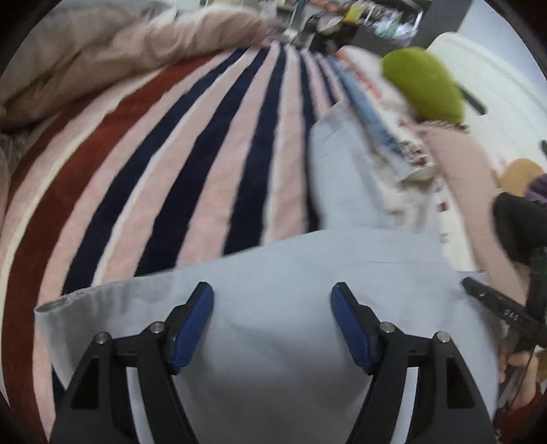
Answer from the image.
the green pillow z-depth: 16.4 in.
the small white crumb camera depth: Not in view.
